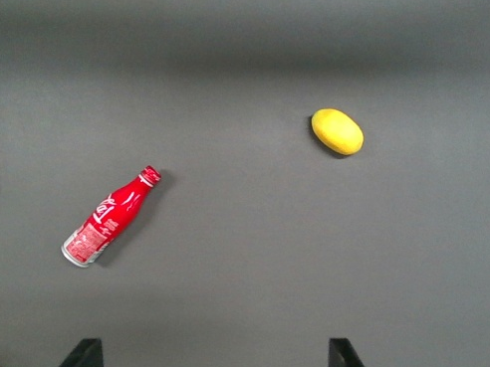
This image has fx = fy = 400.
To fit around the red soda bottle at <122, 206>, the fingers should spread 0.048 m.
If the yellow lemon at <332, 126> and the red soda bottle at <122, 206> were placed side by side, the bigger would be the red soda bottle.
